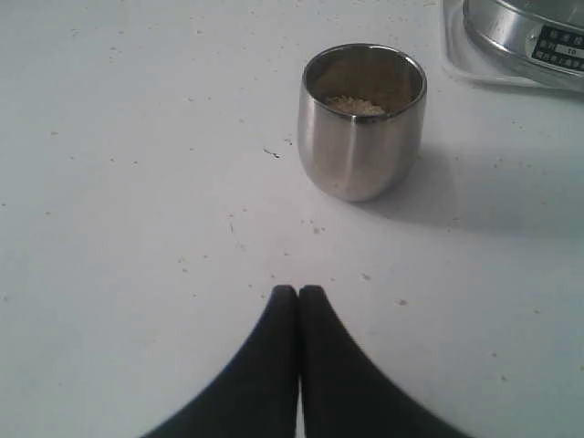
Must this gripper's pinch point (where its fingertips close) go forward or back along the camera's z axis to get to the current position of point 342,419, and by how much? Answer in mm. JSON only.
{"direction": "back", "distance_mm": 57}

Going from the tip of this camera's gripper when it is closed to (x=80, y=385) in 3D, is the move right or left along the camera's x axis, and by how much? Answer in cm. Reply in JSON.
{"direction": "left", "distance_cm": 9.9}

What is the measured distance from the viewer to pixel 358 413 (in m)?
0.064

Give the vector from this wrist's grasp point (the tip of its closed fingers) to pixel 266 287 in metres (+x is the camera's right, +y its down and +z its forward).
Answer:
(-0.015, 0.016, 0.122)

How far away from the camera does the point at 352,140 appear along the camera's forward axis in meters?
0.231

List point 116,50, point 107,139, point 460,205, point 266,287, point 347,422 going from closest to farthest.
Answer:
1. point 347,422
2. point 266,287
3. point 460,205
4. point 107,139
5. point 116,50

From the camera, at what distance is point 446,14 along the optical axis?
1.359ft

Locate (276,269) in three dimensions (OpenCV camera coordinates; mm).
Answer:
(-8, 40, 250)

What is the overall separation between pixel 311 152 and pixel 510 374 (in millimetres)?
146

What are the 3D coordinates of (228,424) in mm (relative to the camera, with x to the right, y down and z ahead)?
(-8, 31, 61)

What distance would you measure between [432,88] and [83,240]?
27.5 centimetres

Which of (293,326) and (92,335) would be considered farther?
(92,335)

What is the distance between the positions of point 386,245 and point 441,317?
5.0 cm

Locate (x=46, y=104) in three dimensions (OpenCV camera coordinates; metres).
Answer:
(-0.191, -0.074, 0.355)

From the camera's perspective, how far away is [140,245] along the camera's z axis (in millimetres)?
262

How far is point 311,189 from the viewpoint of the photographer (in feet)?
0.953

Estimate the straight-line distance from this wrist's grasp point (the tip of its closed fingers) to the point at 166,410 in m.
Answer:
0.118

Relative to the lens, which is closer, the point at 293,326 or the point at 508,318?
the point at 293,326

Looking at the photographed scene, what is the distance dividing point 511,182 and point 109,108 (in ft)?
0.965

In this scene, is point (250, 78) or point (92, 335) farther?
point (250, 78)

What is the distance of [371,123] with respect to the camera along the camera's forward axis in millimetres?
223

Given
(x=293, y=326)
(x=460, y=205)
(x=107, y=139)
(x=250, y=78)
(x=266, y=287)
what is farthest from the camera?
(x=250, y=78)

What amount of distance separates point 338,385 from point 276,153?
9.81 inches

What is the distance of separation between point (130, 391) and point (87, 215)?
11.7cm

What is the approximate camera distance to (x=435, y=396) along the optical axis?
203 millimetres

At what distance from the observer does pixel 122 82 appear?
1.224ft

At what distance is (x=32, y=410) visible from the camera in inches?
7.95
